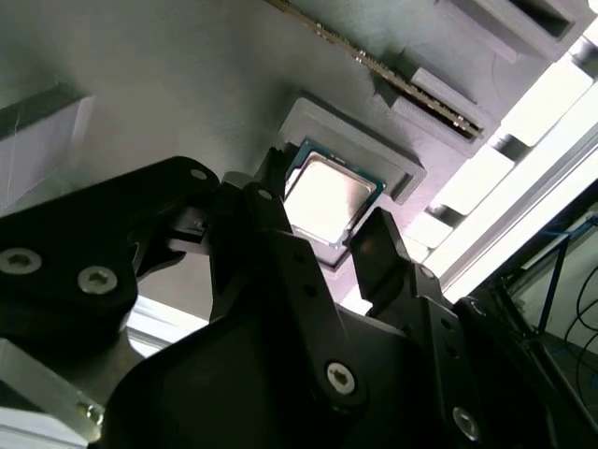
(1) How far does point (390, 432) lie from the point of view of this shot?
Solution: 6.7 centimetres
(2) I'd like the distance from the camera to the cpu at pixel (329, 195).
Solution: 14.7 centimetres
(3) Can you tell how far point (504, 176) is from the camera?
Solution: 16.5 centimetres
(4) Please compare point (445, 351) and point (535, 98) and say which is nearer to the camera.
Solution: Point (445, 351)
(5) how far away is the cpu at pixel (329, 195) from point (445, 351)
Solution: 7.7 centimetres
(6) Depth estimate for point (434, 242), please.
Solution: 18.5 centimetres
